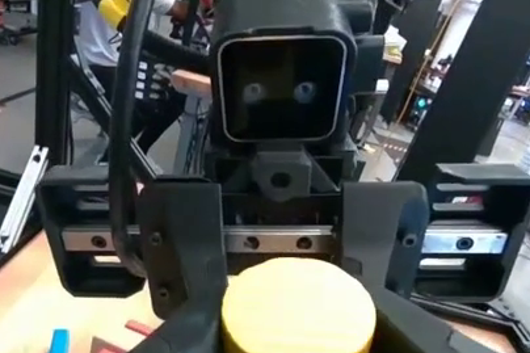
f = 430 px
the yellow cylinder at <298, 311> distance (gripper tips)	1 in.
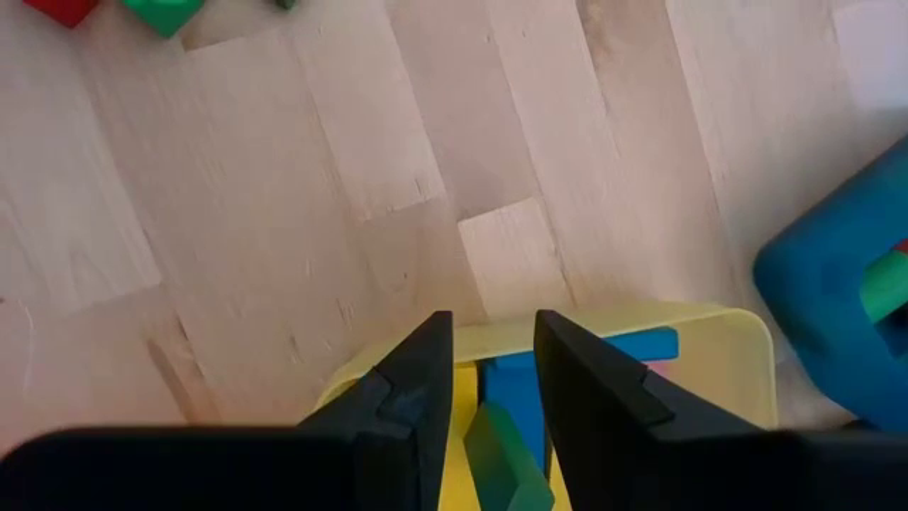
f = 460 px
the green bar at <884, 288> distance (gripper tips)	10 in.
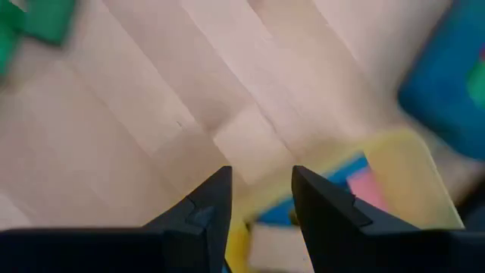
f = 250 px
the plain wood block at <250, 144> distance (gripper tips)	4 in.
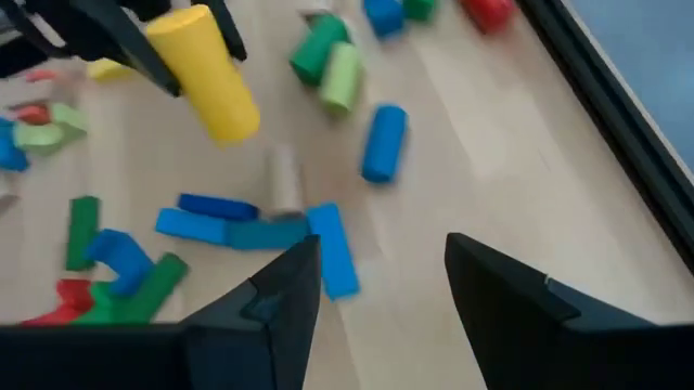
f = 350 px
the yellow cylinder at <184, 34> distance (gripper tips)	5 in.
